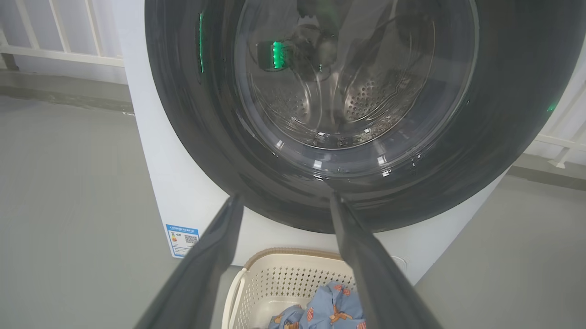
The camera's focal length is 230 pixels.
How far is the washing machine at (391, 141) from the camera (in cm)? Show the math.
Actual size ~ 52.3 cm
Opposite edges: (142, 141), (530, 141)
Apparent size = 530 - 142 = 388 px
Depth = focal length * actual size / apparent size = 230 * 52.3 / 388 = 31.0 cm
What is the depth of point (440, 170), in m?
0.31
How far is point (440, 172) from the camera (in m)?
0.31
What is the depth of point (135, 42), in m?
0.27
